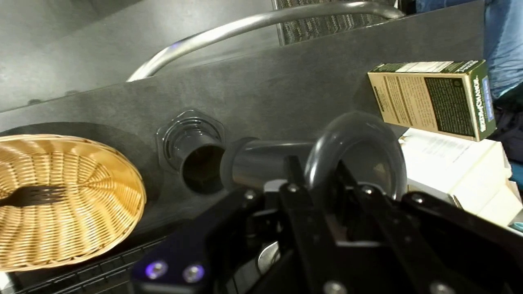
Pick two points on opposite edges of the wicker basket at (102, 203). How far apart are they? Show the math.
Actual size ≈ 15.4 cm
Edge pixels: (73, 136), (73, 264)
Size in pixels = 264 - 136 = 128 px
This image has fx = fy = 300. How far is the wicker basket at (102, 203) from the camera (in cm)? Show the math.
Depth = focal length * actual size / size in pixels = 300 * 15.4 / 128 = 36.1 cm
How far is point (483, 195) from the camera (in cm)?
46.1
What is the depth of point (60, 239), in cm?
37.2
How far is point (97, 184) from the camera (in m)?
0.39
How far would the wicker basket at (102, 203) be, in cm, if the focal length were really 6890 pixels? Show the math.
Depth = focal length * actual size / size in pixels = 6890 * 15.4 / 128 = 829.0 cm
